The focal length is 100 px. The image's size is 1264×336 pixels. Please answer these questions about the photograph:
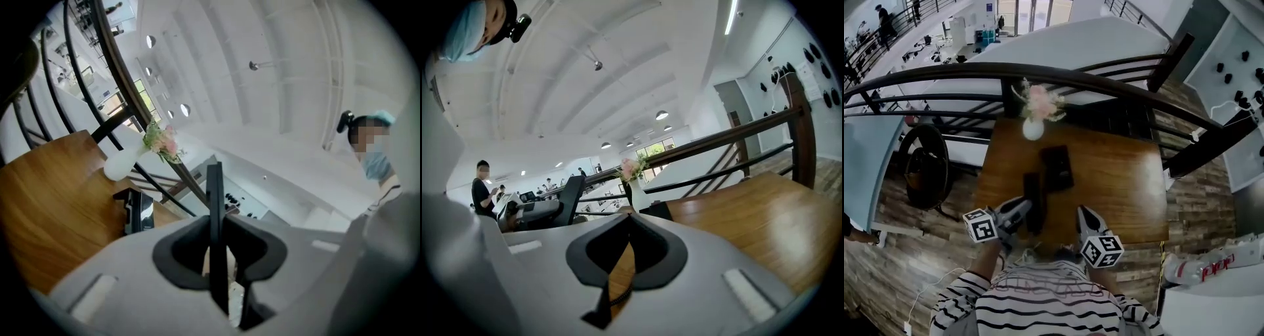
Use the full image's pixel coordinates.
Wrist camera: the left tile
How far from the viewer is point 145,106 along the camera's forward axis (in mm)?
454
